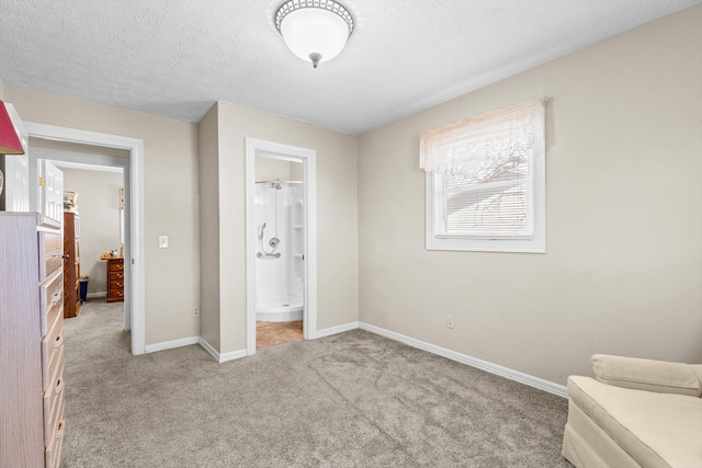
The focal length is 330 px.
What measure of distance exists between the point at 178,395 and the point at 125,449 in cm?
61

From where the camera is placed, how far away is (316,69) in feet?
8.32

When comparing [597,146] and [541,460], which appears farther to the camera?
[597,146]

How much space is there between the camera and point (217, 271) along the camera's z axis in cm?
316

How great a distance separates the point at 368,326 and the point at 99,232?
18.7 feet

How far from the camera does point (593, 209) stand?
7.34 feet

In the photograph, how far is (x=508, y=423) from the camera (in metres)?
2.04

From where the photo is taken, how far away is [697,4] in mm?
1854

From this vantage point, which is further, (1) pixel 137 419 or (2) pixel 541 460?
(1) pixel 137 419

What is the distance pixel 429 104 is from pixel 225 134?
1970 mm

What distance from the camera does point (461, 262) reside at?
120 inches

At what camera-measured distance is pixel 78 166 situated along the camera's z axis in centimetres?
593

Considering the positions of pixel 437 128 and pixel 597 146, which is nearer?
pixel 597 146

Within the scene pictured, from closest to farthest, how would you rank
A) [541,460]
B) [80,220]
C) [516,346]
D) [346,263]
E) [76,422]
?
1. [541,460]
2. [76,422]
3. [516,346]
4. [346,263]
5. [80,220]

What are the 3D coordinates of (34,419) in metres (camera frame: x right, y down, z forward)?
(-1.22, 0.71, 1.28)

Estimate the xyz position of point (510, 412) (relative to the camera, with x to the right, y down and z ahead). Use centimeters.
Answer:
(103, 116, 216)

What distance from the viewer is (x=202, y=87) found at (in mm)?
2801

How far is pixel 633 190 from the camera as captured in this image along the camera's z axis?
81.7 inches

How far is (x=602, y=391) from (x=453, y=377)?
1256 mm

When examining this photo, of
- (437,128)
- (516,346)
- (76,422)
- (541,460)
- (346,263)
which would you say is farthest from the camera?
(346,263)

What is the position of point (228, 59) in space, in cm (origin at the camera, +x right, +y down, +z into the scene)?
(-87, -125, 238)

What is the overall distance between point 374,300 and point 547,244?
203 cm

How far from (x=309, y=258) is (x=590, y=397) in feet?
9.06
